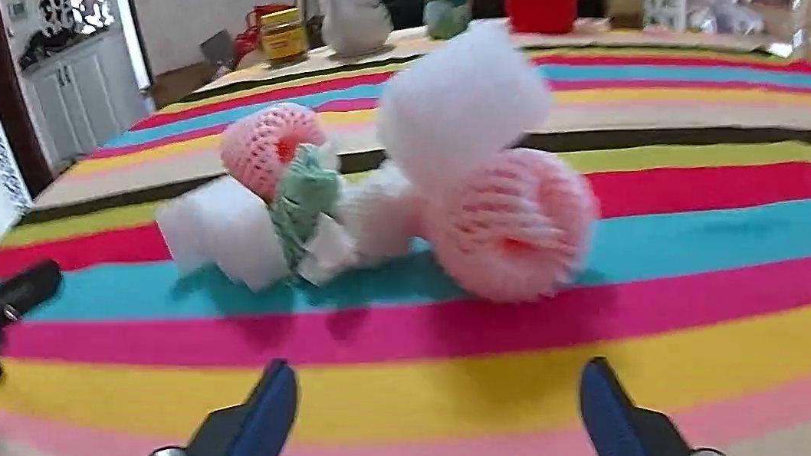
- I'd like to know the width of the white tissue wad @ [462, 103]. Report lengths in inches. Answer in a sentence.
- The white tissue wad @ [462, 103] has a width of 2.0 in.
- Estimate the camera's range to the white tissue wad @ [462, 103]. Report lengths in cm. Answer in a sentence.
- The range from the camera to the white tissue wad @ [462, 103] is 18.6 cm.
